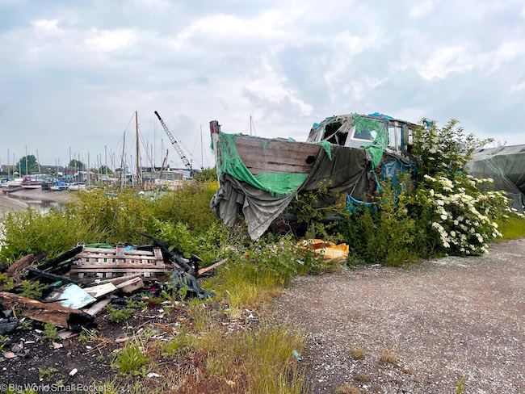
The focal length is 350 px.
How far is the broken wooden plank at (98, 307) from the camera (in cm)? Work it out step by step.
Endpoints: (85, 312), (111, 297)
Actual size ~ 36.9 cm
Apparent size = sqrt((111 - 85)**2 + (312 - 297)**2) = 30 px
Distance = focal length * actual size / apparent size = 350 * 36.9 / 30 = 430.5 cm
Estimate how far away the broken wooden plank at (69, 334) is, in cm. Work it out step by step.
Endpoints: (58, 334), (77, 334)
Actual size ~ 19.9 cm
Apparent size = 77 - 58 = 19 px
Distance = focal length * actual size / apparent size = 350 * 19.9 / 19 = 366.6 cm
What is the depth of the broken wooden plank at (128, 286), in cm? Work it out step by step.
Endpoints: (118, 290), (142, 280)
Actual size ~ 36.6 cm
Apparent size = sqrt((142 - 118)**2 + (290 - 280)**2) = 26 px
Distance = focal length * actual size / apparent size = 350 * 36.6 / 26 = 492.7 cm
